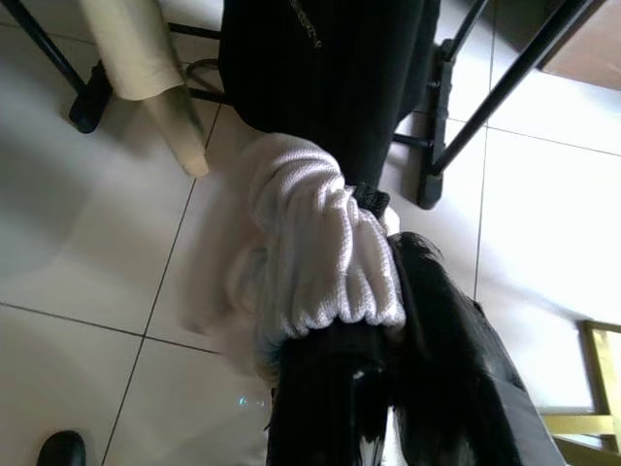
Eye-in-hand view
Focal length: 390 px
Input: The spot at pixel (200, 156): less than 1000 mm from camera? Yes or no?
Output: Yes.
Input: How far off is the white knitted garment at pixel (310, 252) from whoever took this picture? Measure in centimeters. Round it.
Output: About 7 cm.
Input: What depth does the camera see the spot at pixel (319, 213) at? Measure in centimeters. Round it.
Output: About 8 cm.
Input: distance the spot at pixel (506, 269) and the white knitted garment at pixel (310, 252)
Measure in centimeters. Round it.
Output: About 79 cm.
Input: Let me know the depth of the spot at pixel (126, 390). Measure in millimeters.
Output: About 642 mm.
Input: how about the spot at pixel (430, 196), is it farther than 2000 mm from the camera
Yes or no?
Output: No.
